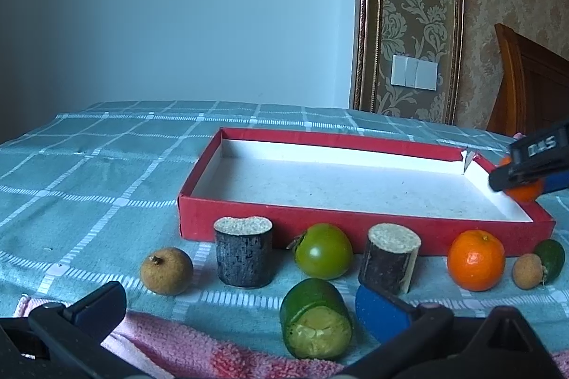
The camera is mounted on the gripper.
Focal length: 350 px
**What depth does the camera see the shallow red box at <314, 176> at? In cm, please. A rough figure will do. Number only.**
35

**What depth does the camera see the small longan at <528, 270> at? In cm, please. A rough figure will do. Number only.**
18

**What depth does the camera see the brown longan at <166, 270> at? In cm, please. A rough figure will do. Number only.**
18

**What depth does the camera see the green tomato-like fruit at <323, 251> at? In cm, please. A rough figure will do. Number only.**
20

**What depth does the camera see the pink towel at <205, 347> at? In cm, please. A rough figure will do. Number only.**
13

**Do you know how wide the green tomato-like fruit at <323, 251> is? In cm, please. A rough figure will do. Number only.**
4

